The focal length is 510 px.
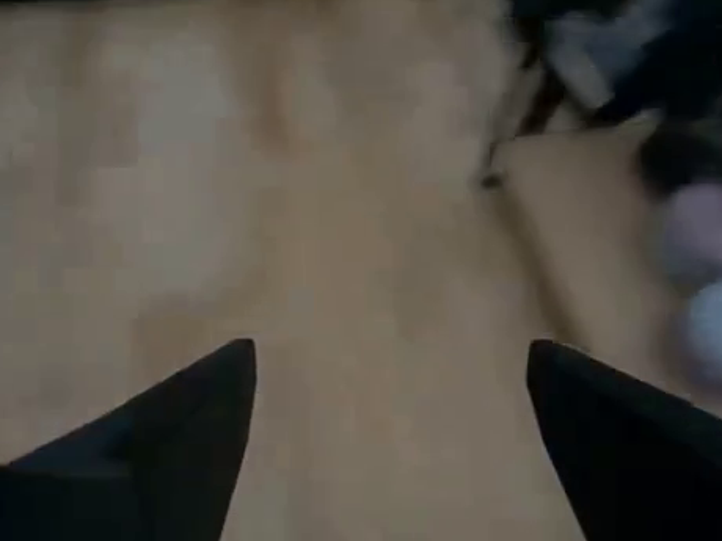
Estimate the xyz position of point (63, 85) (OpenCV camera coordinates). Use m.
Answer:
(-0.280, -0.175, 0.470)

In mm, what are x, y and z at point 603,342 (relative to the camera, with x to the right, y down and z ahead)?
(147, 44, 313)

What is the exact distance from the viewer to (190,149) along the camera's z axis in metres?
0.43

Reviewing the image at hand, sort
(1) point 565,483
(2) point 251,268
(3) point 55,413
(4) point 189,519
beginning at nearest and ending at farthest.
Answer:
(4) point 189,519 → (1) point 565,483 → (3) point 55,413 → (2) point 251,268

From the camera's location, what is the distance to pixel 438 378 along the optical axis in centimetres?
33.3

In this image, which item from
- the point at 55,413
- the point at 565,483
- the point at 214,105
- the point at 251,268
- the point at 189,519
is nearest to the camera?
the point at 189,519

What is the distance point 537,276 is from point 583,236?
46 millimetres

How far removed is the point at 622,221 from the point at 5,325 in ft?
1.42

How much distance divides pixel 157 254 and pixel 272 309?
9.9 cm

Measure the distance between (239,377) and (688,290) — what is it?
1.086 feet

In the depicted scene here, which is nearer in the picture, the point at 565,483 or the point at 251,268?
the point at 565,483

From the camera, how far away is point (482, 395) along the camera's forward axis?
0.33 meters

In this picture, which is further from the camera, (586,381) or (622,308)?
(622,308)

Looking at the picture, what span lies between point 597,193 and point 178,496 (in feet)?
1.23

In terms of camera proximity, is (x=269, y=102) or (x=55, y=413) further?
(x=269, y=102)

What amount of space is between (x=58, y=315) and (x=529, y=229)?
1.082 feet

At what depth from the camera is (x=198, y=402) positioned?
75 millimetres

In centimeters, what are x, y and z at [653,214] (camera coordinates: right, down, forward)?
(20.8, -4.0, 36.8)

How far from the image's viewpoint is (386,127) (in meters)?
0.47

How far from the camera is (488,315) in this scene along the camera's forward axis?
1.192 ft

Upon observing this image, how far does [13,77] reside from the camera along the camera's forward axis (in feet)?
1.55

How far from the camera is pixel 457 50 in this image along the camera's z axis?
1.757ft

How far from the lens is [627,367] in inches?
11.99
